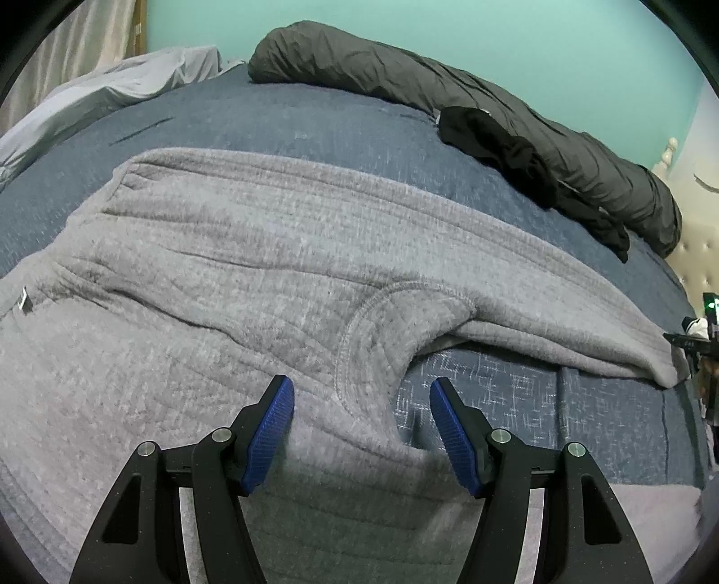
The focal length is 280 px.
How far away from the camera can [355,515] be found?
9.6 centimetres

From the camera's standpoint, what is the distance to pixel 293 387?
115 millimetres

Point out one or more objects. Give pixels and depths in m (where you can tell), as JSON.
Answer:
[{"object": "teal wall", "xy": [494, 32]}, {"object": "rolled dark grey duvet", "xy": [494, 103], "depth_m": 0.604}, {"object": "blue bedspread", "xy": [314, 121], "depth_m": 0.407}, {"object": "mint-green wall", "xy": [516, 40]}]

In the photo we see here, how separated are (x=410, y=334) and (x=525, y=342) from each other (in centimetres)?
9.7

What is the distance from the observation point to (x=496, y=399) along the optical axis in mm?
167

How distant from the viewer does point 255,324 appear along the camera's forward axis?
0.125 meters

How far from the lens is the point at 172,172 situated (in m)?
0.196

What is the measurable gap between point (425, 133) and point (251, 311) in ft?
1.837

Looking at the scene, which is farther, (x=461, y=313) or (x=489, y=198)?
(x=489, y=198)

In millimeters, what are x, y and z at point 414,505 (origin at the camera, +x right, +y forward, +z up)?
(25, 101, -91)

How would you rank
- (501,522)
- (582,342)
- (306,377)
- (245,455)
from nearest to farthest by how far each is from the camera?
(501,522) < (245,455) < (306,377) < (582,342)

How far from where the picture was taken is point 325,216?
208 mm

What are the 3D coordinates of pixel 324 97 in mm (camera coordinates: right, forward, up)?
(-90, 550, 529)

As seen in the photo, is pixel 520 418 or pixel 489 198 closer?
pixel 520 418

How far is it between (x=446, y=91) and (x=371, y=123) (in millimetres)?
369

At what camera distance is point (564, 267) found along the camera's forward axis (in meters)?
0.248

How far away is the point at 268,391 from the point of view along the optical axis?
9.7 cm

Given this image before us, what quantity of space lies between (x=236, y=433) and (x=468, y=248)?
22.3 cm
